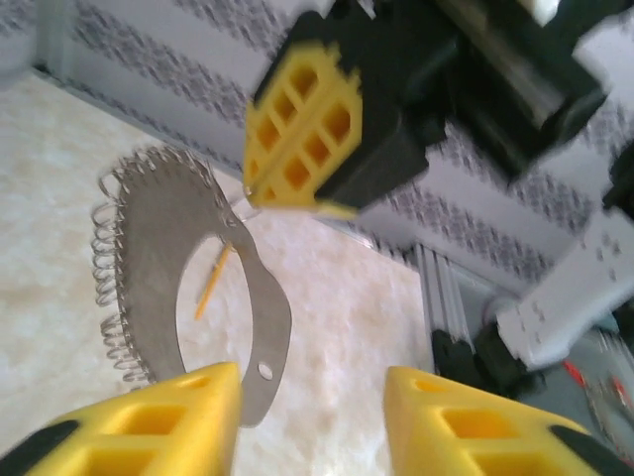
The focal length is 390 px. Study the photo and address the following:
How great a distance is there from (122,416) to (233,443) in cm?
3.0

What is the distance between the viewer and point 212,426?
7.1cm

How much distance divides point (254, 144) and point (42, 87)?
24.02 inches

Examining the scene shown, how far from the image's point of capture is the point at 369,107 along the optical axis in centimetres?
10.9

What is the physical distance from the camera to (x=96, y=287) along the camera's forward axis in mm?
405

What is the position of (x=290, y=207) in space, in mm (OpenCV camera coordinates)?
(-7, -12, 136)

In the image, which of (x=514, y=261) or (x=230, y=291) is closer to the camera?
(x=230, y=291)

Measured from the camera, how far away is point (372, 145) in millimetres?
111

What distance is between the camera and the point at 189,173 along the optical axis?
0.154 metres

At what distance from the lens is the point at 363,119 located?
0.365 ft

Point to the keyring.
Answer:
[149,248]

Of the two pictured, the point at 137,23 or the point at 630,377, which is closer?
the point at 137,23

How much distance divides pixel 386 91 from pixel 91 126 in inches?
23.33

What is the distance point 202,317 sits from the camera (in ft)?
1.440

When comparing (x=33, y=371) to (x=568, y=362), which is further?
(x=568, y=362)

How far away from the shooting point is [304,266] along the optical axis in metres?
0.579

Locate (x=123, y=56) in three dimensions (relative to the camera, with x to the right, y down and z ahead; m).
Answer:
(-0.311, -0.308, 0.642)

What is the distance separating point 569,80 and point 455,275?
720mm
